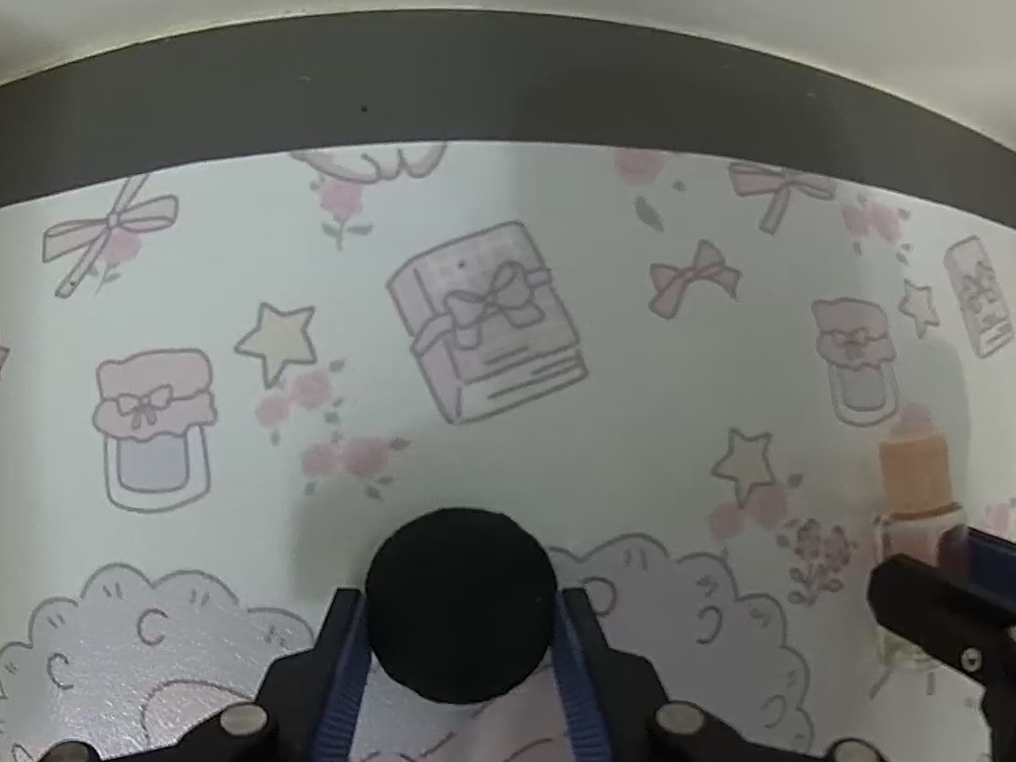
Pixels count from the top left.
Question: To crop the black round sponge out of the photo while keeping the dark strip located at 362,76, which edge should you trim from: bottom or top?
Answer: bottom

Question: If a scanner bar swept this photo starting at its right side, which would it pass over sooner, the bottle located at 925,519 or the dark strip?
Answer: the bottle

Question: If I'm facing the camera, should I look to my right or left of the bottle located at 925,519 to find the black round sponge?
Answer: right

